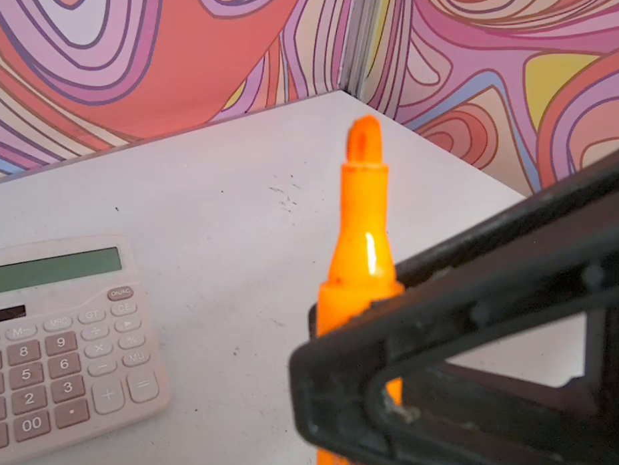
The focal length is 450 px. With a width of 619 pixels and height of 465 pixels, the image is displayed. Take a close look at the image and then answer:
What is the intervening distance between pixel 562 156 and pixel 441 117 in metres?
0.206

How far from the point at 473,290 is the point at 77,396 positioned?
309 mm

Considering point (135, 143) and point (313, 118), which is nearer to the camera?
point (135, 143)

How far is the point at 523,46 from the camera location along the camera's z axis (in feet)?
2.101

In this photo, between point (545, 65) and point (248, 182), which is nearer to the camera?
point (248, 182)

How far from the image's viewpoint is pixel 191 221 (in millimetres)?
482

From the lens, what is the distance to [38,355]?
0.314 m

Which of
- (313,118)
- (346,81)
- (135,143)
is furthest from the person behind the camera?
(346,81)

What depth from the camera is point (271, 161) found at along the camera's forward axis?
596mm

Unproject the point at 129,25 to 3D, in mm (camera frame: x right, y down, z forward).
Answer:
(-198, -213, 549)

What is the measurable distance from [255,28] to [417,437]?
0.677m

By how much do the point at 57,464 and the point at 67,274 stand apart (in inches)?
5.18

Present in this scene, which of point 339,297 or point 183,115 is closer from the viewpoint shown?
point 339,297

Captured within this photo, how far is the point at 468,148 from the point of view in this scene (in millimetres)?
747

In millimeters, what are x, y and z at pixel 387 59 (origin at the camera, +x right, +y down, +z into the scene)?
(142, -278, 805)

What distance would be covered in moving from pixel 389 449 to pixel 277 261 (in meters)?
0.383

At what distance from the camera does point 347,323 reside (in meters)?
0.077

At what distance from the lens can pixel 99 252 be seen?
14.71 inches

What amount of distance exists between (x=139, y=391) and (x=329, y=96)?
0.589m

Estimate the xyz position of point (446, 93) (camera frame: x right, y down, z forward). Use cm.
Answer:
(23.0, -21.1, 74.4)

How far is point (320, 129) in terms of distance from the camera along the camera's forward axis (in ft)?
2.253

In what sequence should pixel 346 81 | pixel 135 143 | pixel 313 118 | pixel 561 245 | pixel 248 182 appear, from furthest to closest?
pixel 346 81 > pixel 313 118 > pixel 135 143 > pixel 248 182 > pixel 561 245

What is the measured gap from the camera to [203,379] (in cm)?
34.1
